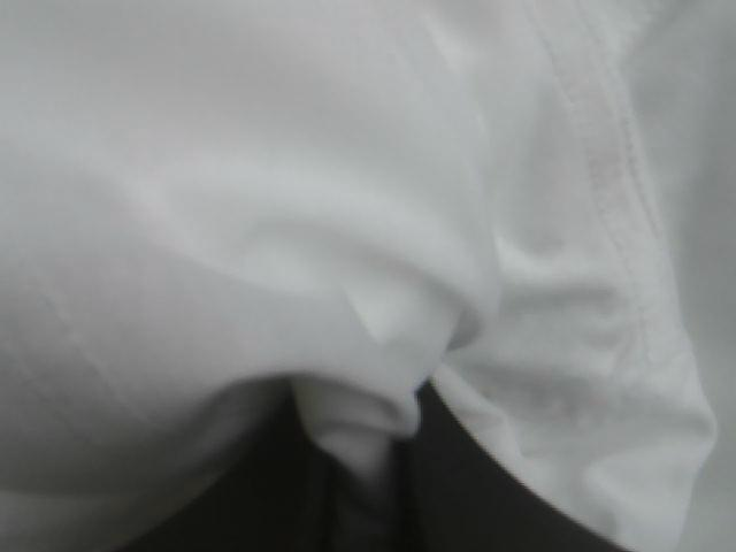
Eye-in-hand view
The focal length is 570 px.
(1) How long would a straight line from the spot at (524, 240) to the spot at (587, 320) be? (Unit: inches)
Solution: 1.0 inches.
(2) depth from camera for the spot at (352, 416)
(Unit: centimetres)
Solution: 8.9 centimetres.
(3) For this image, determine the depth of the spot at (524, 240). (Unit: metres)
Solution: 0.135 metres.
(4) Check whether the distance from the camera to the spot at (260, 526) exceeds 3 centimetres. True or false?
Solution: True.
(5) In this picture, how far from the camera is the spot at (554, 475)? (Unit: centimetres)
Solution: 13.7 centimetres.
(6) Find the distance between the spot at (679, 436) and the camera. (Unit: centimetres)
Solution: 14.2 centimetres.
